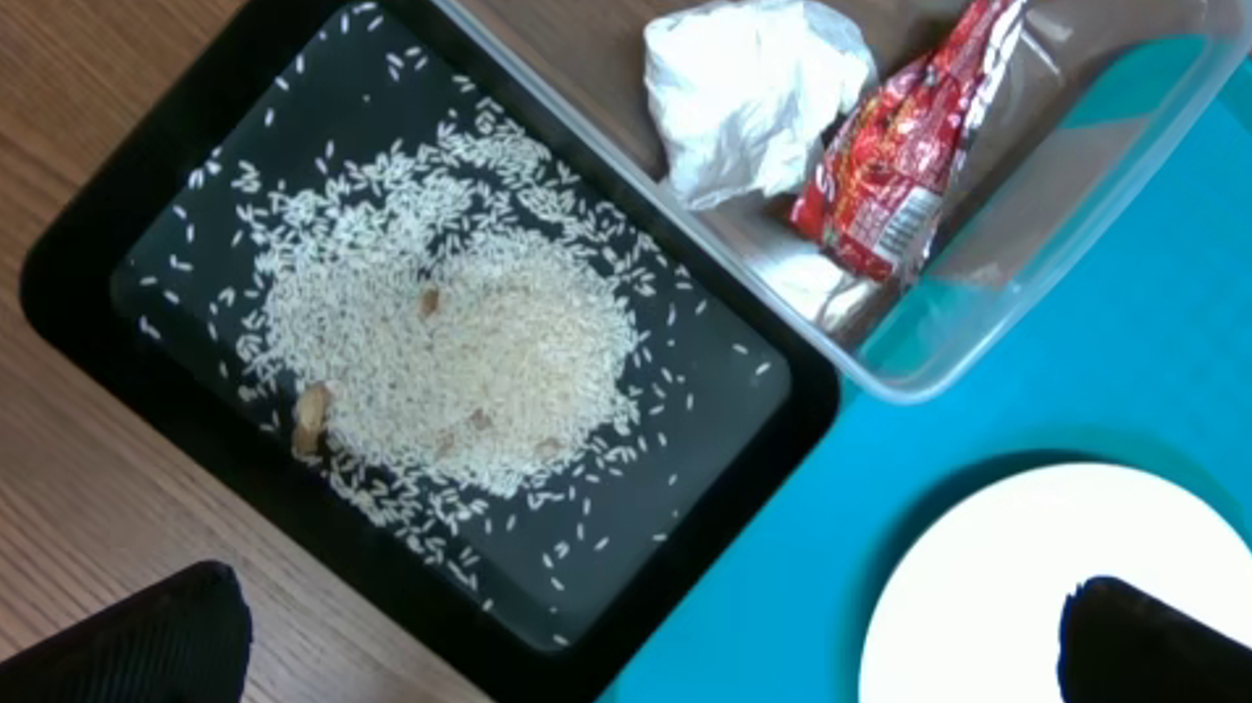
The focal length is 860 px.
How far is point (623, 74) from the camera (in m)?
0.359
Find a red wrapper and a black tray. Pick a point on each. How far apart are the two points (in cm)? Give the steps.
Red wrapper: at (870, 203), depth ≈ 33.8 cm
Black tray: at (542, 649), depth ≈ 36.5 cm
Difference across the image ≈ 23.1 cm
Depth difference = 36.5 - 33.8 = 2.7 cm
Distance = sqrt(difference across the image^2 + depth difference^2) = sqrt(23.1^2 + 2.7^2) = 23.3 cm
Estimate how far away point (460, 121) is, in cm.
35.4
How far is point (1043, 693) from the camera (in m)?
0.379
